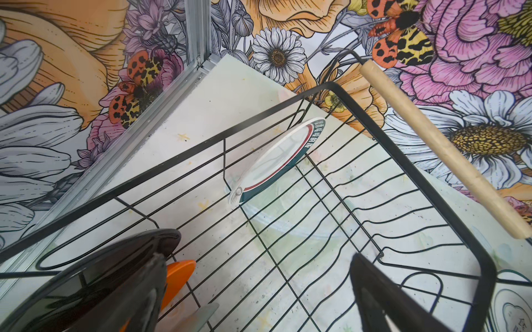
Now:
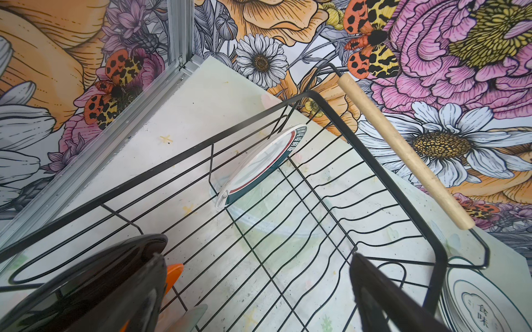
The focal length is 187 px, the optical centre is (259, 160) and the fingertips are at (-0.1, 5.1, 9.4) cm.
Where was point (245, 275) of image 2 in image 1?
[260, 276]
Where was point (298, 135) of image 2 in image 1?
[316, 130]
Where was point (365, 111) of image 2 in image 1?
[392, 101]
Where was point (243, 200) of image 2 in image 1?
[258, 198]
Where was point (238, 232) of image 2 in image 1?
[253, 230]
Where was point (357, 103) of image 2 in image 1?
[384, 93]
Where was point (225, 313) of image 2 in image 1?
[239, 313]
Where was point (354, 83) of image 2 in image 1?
[380, 72]
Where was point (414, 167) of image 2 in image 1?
[455, 165]
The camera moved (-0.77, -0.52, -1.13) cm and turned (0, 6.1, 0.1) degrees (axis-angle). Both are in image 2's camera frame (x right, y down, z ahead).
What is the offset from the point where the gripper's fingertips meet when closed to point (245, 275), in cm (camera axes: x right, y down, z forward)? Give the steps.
Match in image 1: (260, 276)
Lens distortion: small
With the camera's turn undone = (260, 276) rotated by (0, -6.1, -0.1) degrees = (240, 277)
Shift in x = 240 - 245 = -5 px, too small to triangulate
Estimated depth: about 30.9 cm
Right of the camera: about -2.3 cm
Down from the camera: about 18.0 cm
From the fingertips = (right, down, depth) - fingertips = (-2.3, 18.0, 30.9) - (-0.1, 5.1, 9.4) = (-2.2, 12.9, 21.5) cm
Would closing now pinch that exact spot? no
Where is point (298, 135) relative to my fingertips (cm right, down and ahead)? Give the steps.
Match in image 1: (316, 130)
Lens distortion: small
With the camera's turn undone = (316, 130) rotated by (0, -6.1, -0.1) degrees = (295, 131)
Shift in y = 131 - 135 = -4 px, too small to triangulate
Estimated depth: about 29.3 cm
Right of the camera: about 6.2 cm
Down from the camera: about -3.6 cm
From the fingertips = (right, down, depth) - fingertips = (6.2, -3.6, 29.3) - (-0.1, 5.1, 9.4) = (6.3, -8.7, 19.9) cm
Would closing now pinch that exact spot? no
